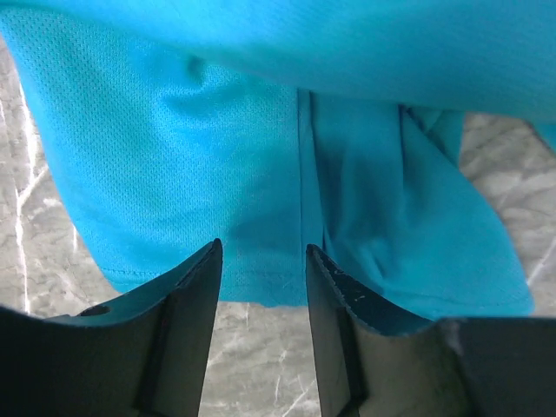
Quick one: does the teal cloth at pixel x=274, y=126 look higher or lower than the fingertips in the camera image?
Higher.
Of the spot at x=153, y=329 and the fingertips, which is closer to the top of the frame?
The fingertips.
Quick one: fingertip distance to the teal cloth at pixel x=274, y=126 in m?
0.054 m.
